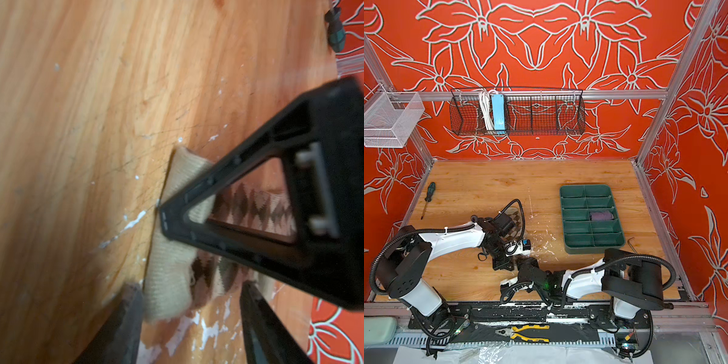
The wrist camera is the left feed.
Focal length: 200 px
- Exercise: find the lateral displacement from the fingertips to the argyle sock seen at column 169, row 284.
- Left by 1.1 centimetres.
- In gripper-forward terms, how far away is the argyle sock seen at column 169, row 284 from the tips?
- 0.9 centimetres.
